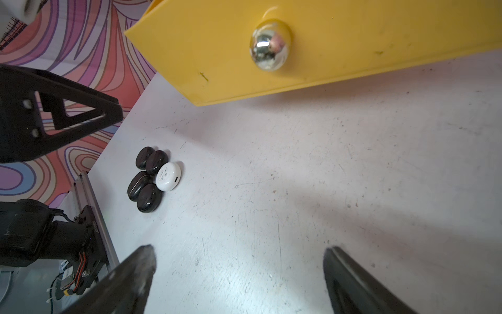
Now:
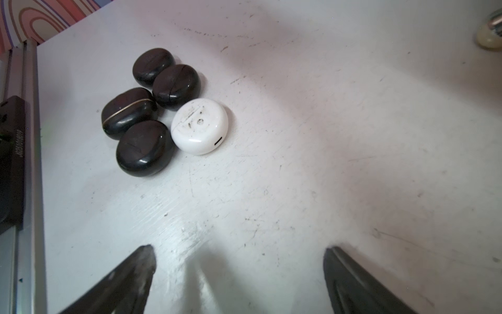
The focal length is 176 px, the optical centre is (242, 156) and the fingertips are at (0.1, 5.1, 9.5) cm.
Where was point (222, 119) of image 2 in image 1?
[175, 168]
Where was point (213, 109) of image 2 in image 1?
[170, 166]
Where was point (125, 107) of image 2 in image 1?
[136, 184]
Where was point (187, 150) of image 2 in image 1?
[165, 190]
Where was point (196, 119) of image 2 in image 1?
[164, 174]
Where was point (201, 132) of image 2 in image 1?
[167, 179]
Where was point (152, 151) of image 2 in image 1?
[151, 197]
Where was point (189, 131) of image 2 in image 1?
[162, 181]
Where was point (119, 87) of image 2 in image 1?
[131, 175]
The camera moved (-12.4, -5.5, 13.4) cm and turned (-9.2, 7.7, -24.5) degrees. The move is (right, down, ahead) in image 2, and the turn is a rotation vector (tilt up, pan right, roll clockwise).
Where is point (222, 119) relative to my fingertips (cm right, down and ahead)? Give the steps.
In image 1: (175, 168)
Lens distortion: small
Without the rotation = (175, 168) rotated by (9.2, -7.7, 24.5) degrees = (153, 104)
Shift in x = 153 - 222 = -69 px
Pixels from centre = 153 - 242 = -89 px
Depth = (focal length * move right - pixels from centre * move ahead) / shift = (176 * (-12.4) - (-89) * 13.4) / (-69) = (-2182.4 - (-1192.6)) / (-69) = -989.8 / (-69) = 14.3 cm
Right of the camera ≈ -1.6 cm
Down from the camera ≈ -2.8 cm
From the fingertips = (right, down, depth) - fingertips = (-1.6, -2.8, 14.3) - (0.1, 5.1, 9.5) = (-1.7, -7.9, 4.8) cm
Between the fingers? no
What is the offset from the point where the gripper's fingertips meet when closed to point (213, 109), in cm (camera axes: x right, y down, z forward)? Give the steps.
In image 1: (170, 166)
Lens distortion: small
Without the rotation = (170, 166) rotated by (9.2, -7.7, 24.5) degrees = (148, 99)
Shift in x = 148 - 213 = -65 px
Pixels from centre = 148 - 242 = -94 px
Depth = (focal length * move right - pixels from centre * move ahead) / shift = (176 * (-12.4) - (-94) * 13.4) / (-65) = (-2182.4 - (-1259.6)) / (-65) = -922.8 / (-65) = 14.2 cm
Right of the camera ≈ -2.3 cm
Down from the camera ≈ -3.6 cm
From the fingertips = (right, down, depth) - fingertips = (-2.3, -3.6, 14.2) - (0.1, 5.1, 9.5) = (-2.4, -8.7, 4.7) cm
Between the fingers? no
